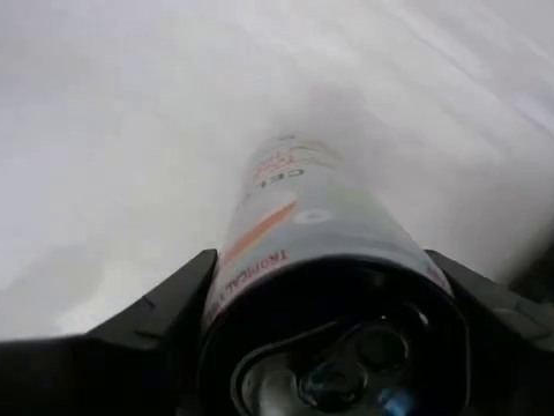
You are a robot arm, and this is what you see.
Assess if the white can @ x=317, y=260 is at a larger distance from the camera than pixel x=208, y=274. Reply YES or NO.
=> NO.
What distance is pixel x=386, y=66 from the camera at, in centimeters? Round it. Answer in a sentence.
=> Looking through the camera, pixel x=386, y=66 is about 21 centimeters away.
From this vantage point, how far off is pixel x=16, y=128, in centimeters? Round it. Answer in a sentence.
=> Pixel x=16, y=128 is at a depth of 25 centimeters.
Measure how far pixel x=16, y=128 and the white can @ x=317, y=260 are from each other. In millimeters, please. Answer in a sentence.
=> From pixel x=16, y=128 to the white can @ x=317, y=260 it is 261 millimeters.
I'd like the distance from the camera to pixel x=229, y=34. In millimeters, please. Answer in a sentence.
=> The z-distance from the camera to pixel x=229, y=34 is 215 millimeters.
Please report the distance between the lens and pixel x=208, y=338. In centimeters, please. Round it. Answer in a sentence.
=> From the lens, pixel x=208, y=338 is about 7 centimeters away.
